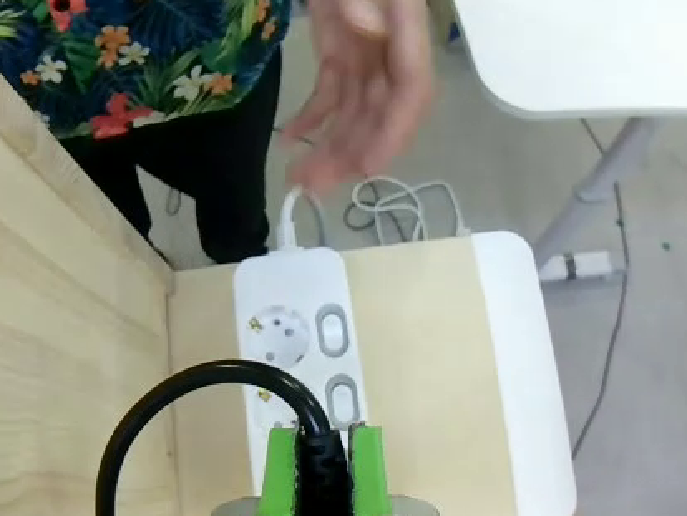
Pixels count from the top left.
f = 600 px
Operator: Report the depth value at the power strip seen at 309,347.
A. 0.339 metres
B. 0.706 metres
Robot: A
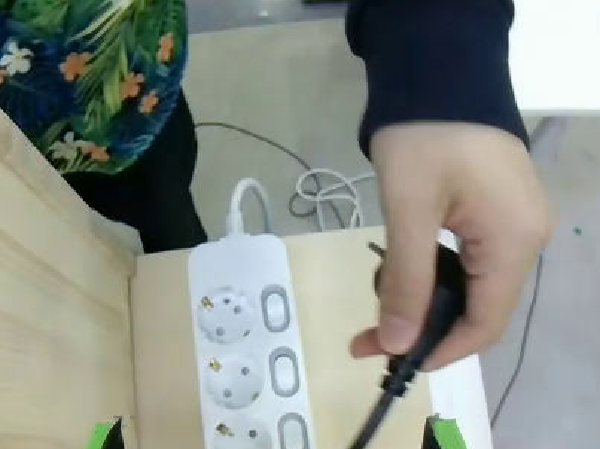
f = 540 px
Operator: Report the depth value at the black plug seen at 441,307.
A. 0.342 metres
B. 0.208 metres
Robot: B
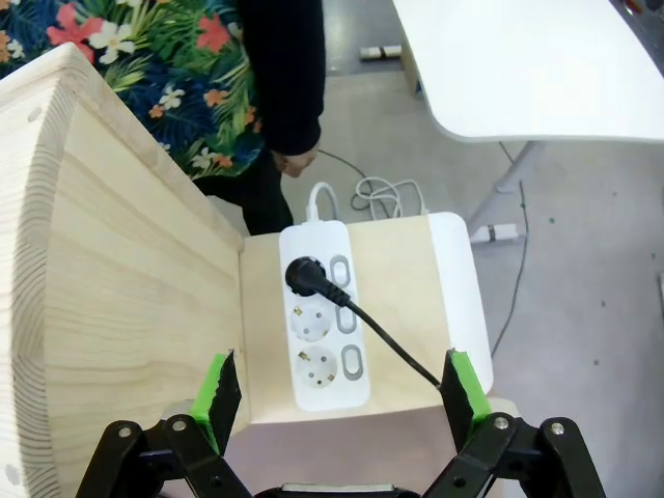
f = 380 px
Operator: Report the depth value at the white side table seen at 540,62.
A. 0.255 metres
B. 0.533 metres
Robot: B
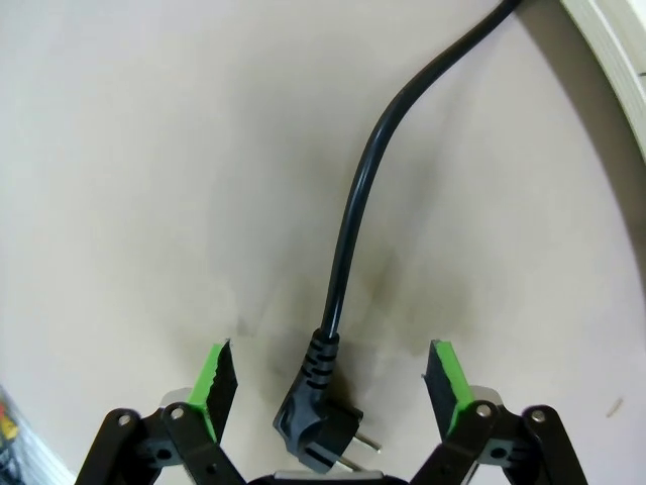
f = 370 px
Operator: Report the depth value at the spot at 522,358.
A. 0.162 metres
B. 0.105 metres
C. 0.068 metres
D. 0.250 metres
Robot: A
